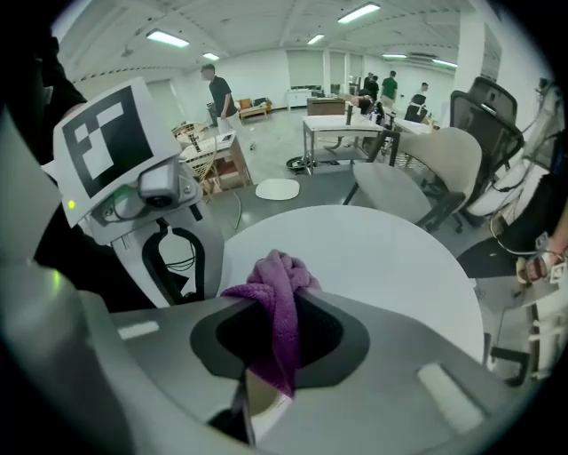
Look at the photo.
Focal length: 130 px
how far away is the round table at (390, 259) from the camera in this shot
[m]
About 0.15m from the camera.

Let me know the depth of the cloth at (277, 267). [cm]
The cloth at (277, 267) sits about 10cm away.

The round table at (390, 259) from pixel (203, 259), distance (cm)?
Straight line: 23cm.

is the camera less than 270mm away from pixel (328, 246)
Yes

